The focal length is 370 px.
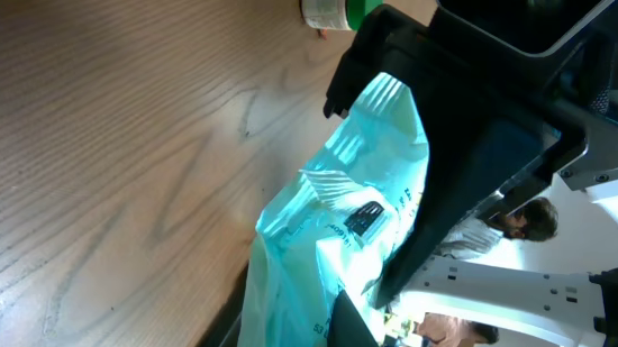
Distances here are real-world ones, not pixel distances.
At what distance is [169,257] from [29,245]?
0.405 feet

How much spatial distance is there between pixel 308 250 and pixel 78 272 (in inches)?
8.44

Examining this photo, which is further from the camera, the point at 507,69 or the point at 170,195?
the point at 170,195

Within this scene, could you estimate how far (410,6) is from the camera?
0.869 meters

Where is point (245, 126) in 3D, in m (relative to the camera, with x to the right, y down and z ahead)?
(-0.068, -0.050, 0.386)

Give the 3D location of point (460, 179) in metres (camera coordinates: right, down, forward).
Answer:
(0.048, 0.002, 0.118)

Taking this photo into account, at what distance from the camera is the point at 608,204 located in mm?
230

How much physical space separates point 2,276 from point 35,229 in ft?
0.091

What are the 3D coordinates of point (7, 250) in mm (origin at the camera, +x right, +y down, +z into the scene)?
(-160, 41, 185)

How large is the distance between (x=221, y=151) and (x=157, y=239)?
10.6cm

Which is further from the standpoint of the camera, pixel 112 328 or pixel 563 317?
pixel 563 317

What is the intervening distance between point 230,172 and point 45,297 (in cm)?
19.9

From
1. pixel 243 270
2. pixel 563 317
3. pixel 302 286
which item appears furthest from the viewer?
pixel 243 270

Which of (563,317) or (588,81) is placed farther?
(563,317)

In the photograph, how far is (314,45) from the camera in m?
0.515

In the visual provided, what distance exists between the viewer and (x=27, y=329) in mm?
203

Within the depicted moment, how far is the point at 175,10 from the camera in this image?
265mm

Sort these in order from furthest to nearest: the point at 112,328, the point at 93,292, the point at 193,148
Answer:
the point at 193,148
the point at 112,328
the point at 93,292

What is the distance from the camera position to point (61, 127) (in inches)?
7.89

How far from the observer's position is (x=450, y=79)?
0.131 meters

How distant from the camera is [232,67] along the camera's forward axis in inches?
13.52

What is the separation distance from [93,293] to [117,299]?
0.077 feet

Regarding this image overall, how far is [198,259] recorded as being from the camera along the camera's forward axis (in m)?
0.350
